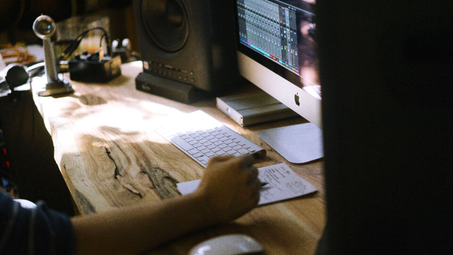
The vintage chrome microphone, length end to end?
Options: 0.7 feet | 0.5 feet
0.7 feet
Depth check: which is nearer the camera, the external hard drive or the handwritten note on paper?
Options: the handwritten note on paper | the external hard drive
the handwritten note on paper
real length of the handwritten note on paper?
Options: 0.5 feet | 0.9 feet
0.9 feet
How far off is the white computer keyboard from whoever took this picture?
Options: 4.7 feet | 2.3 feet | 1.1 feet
4.7 feet
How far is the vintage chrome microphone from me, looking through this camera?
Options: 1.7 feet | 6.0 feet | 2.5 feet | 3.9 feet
6.0 feet
